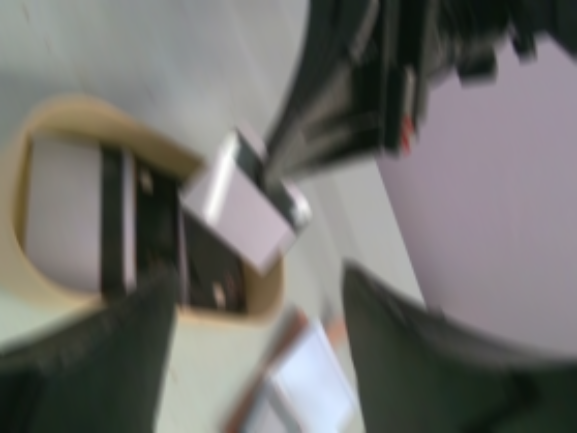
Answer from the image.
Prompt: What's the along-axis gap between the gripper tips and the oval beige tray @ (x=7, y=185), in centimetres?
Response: 3.5 cm

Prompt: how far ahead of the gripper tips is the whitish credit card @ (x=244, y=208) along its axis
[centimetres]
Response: 7.1 cm

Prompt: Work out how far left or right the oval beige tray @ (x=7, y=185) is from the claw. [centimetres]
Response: Left: 10.4 cm

